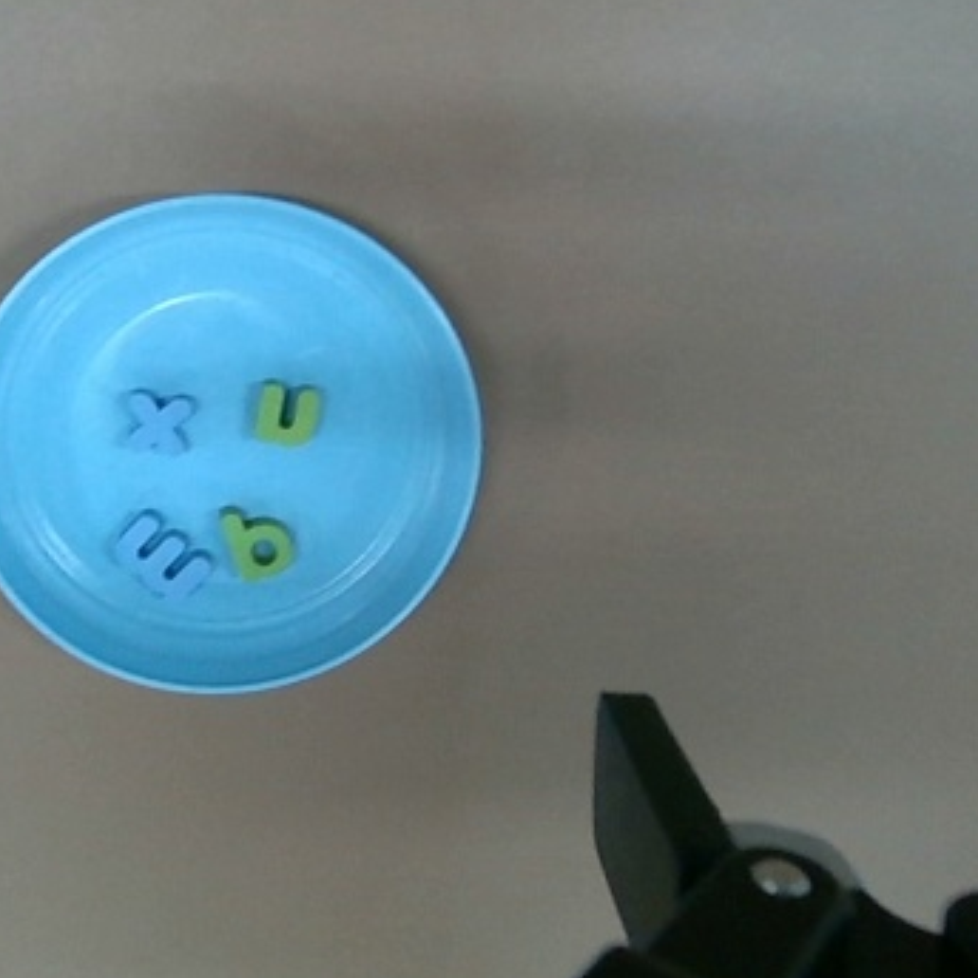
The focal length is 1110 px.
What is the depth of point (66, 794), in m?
0.47
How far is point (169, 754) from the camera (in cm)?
47.3
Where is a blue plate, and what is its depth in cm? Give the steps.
Location: (223, 433)
Edge pixels: (217, 194), (217, 692)
Span in the image = 692 - 194 = 498 px
True span ≈ 19.9 cm
Depth = focal length × true span / span in the image = 1110 × 19.9 / 498 = 44.4 cm
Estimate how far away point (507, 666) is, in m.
0.48
